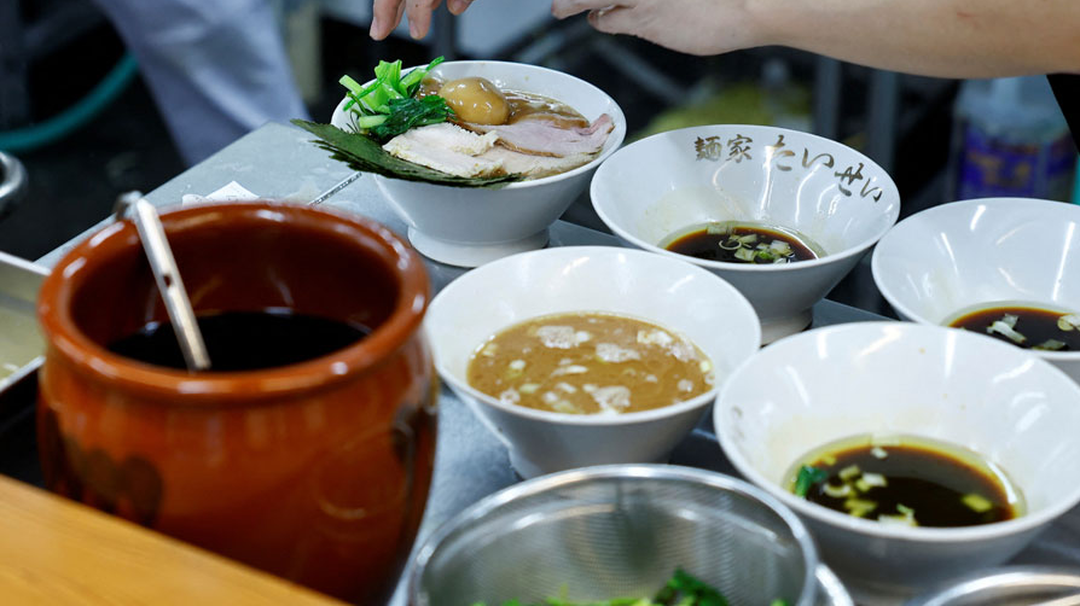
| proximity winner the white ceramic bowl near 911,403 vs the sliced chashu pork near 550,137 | white ceramic bowl |
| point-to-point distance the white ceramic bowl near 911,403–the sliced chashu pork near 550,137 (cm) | 33.5 |
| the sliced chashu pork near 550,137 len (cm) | 9.6 |
